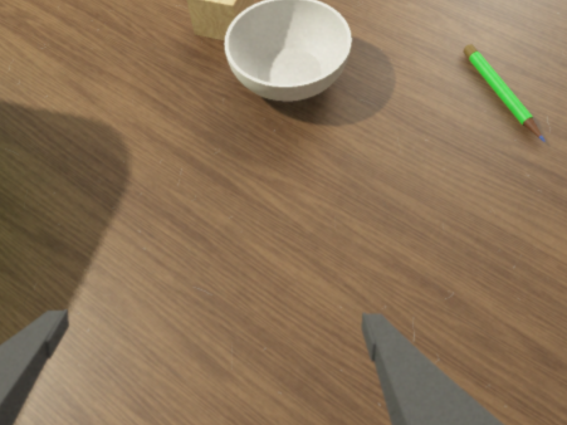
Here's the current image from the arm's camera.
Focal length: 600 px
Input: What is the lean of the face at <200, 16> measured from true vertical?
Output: ~0°
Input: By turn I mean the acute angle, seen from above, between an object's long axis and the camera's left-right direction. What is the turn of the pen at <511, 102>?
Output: ~68°
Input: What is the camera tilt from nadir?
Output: ~30°
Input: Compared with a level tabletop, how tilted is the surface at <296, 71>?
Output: ~0°
